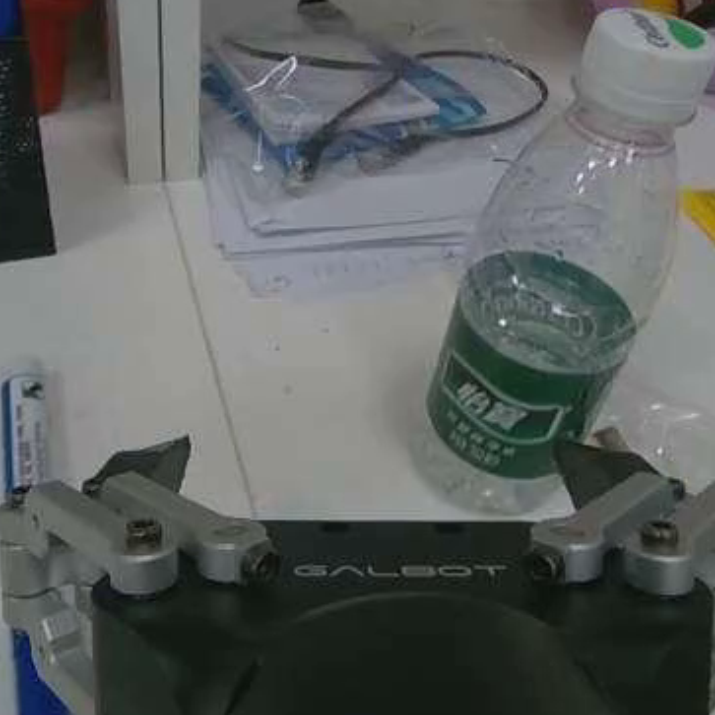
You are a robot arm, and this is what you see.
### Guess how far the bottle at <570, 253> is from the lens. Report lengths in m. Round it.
The camera is 0.23 m from the bottle at <570, 253>.

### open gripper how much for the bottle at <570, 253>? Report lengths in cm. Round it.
roughly 6 cm

